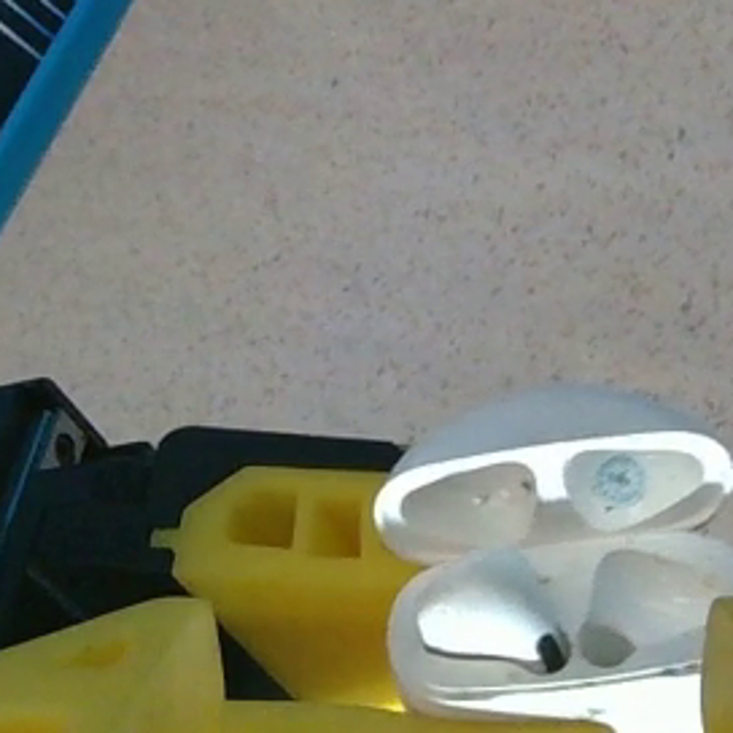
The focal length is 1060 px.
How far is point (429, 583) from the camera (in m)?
0.139
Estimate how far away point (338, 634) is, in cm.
14.8
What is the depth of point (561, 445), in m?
0.134
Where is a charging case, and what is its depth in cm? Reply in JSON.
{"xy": [551, 510], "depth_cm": 14.2}
